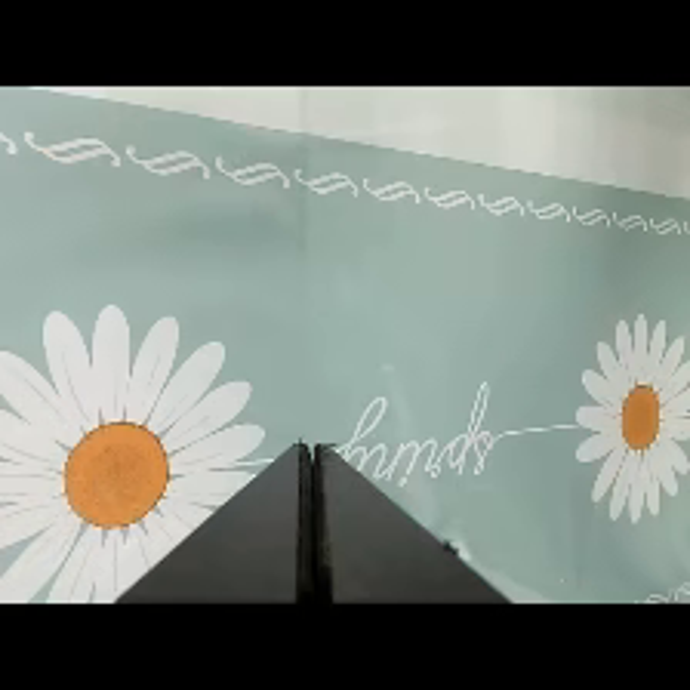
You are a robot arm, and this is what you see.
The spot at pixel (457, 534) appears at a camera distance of 357mm.
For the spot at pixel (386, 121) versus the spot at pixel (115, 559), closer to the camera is the spot at pixel (115, 559).
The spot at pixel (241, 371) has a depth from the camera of 290mm.
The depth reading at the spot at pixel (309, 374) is 307mm.
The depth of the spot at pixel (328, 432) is 313mm.
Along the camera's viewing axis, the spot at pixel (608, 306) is 416mm out.
